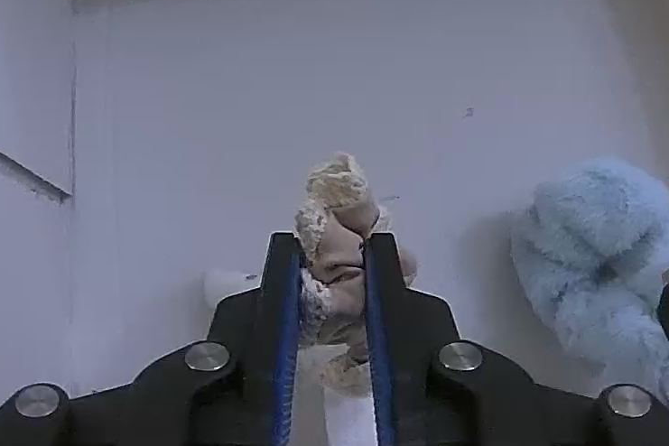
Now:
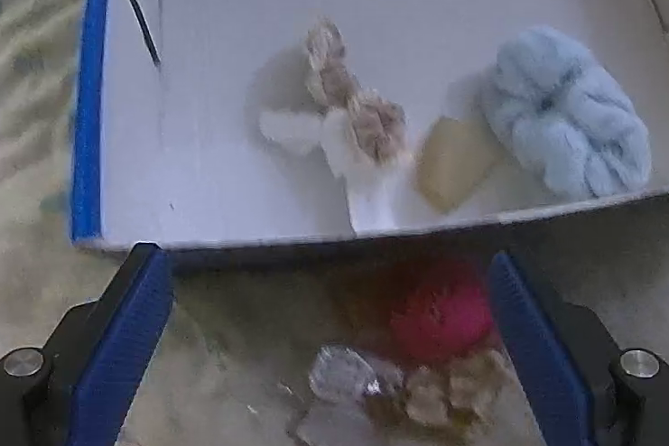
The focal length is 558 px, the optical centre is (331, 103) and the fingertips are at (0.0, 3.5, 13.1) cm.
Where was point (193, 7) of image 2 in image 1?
[114, 113]
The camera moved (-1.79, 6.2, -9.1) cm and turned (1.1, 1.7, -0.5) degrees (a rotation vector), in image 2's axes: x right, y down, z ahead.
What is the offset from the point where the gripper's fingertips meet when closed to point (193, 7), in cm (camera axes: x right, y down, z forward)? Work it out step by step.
Match in image 1: (114, 113)
Lens distortion: small
Without the rotation = (114, 113) rotated by (-1.1, -1.7, 0.5) degrees = (94, 122)
Disparity in y = 122 - 7 = 115 px
Pixels from centre = 122 - 103 = 19 px
Depth = (focal length * move down - pixels from centre * move ahead) / disparity = (558 * 6.2 - 19 * (-9.1)) / 115 = (3459.6 - (-172.9)) / 115 = 3632.5 / 115 = 31.6 cm
Right of the camera ≈ -8.1 cm
Down from the camera ≈ -5.6 cm
From the fingertips = (right, down, depth) - fingertips = (-8.1, -5.6, 31.6) - (0.0, 3.5, 13.1) = (-8.1, -9.1, 18.5) cm
Would closing now pinch that exact spot? no
